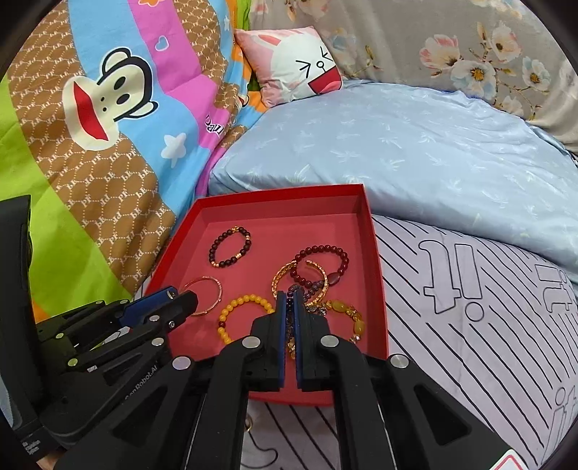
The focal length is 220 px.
Query: How far away from the viewer does the point at (190, 321) sit? (Unit: m) Tell me briefly.
Result: 0.229 m.
Query: whats closer to the camera the point at (361, 328) or the point at (403, 186)
Tell me briefly.
Result: The point at (361, 328) is in front.
Query: depth check: the point at (335, 189) vs the point at (319, 99), which is farther
Tell me briefly.
Result: That would be the point at (319, 99).
Query: Depth of the point at (299, 117) from the viewer? (Unit: m) Tell me briefly.
Result: Close to 0.518 m.
Query: For this image, determine the depth of the point at (295, 279). (Unit: m) Tell me briefly.
Result: The point at (295, 279) sits about 0.242 m away.
Query: Estimate the true distance between the point at (335, 189) and the point at (403, 186). (Unit: m) Tell me briefly.
Result: approx 0.097 m
Query: Distance from the point at (295, 279) to the point at (299, 117)? (Unit: m) Tell me briefly.
Result: Looks like 0.459 m.
